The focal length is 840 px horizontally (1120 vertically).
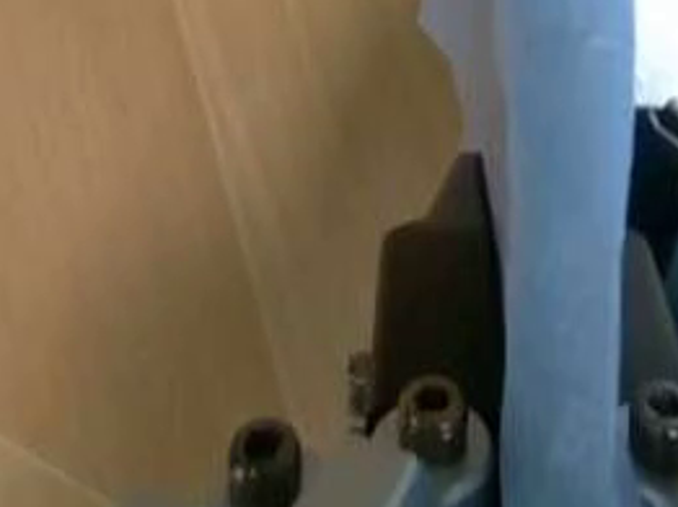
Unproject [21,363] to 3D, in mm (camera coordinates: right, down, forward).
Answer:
(-117, 31, 328)

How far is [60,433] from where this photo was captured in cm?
32.4

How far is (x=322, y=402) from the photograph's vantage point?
31.7 centimetres

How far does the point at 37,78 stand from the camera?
34.2 cm

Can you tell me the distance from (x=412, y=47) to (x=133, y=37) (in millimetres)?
112

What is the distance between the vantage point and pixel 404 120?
0.325 metres

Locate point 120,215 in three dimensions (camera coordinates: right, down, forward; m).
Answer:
(-0.083, -0.011, 0.332)

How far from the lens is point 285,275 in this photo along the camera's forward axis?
322 mm

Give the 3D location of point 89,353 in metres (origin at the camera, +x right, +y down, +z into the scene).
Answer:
(-0.092, 0.028, 0.326)

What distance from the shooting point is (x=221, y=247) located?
0.328 metres

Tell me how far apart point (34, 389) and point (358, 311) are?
12.3 cm

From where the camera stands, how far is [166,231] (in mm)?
330

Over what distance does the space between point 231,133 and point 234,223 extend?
0.027 meters

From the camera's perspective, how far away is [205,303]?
325 mm

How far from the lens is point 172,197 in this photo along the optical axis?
0.332m
